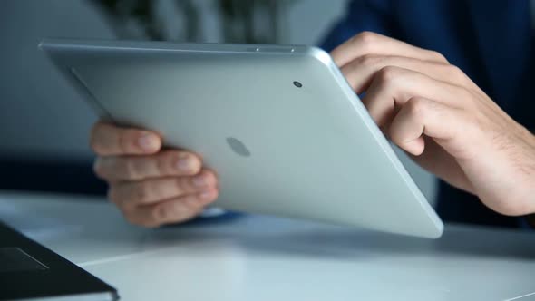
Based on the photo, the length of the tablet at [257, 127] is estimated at 24 cm.
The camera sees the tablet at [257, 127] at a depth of 69 cm.
